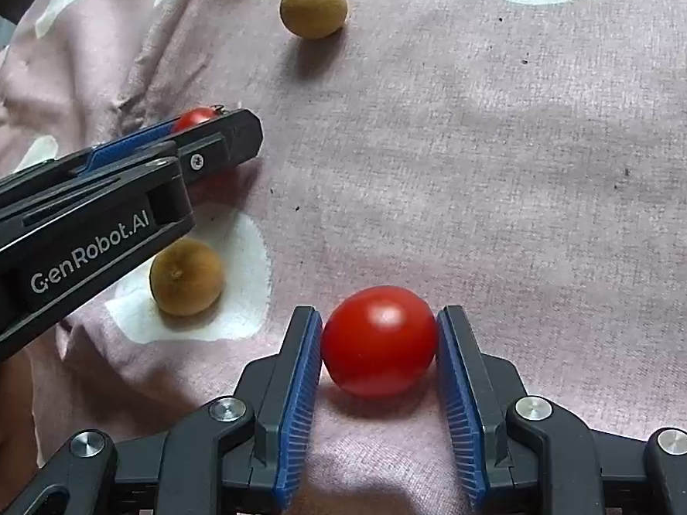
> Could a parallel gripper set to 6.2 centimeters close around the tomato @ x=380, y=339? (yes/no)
yes
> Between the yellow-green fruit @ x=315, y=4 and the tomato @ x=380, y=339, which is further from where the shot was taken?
the yellow-green fruit
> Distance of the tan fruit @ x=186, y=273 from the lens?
approximately 14.6 centimeters
